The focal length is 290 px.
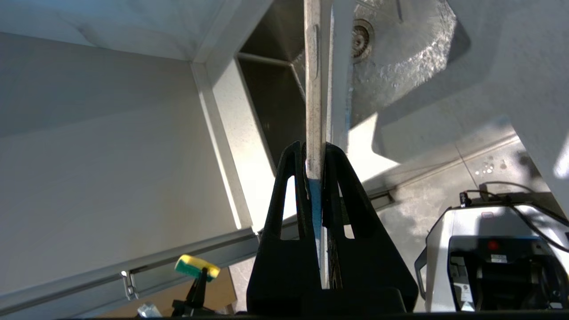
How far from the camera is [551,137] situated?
0.303 metres

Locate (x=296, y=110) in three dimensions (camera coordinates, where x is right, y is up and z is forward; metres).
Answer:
(0.036, 0.154, 0.886)

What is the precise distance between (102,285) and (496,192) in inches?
47.82

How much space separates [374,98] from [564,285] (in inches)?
27.70

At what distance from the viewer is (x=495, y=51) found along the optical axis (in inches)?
13.57

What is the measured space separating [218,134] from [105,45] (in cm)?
38.7

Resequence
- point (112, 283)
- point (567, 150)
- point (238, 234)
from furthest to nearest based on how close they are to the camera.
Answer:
point (238, 234) → point (112, 283) → point (567, 150)

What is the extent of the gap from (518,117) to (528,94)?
27 millimetres

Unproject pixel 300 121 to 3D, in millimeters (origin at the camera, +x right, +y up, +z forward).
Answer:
(48, 121, 881)

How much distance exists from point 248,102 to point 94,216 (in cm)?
45.7

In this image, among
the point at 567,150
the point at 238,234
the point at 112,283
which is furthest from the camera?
the point at 238,234

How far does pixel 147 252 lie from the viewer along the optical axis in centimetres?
66.6

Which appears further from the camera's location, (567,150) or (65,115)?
(65,115)

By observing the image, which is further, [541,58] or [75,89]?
[75,89]

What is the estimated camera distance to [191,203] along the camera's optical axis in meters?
0.771

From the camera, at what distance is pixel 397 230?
4.307ft

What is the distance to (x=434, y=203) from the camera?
1197mm

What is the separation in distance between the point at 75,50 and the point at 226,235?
64.5 cm

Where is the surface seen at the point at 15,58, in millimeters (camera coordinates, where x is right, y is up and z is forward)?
(-628, 239, 664)

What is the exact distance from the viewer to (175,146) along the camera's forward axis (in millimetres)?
814

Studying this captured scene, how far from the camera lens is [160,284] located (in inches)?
25.83

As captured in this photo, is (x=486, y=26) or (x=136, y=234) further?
(x=136, y=234)

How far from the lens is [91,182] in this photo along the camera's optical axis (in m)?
0.656
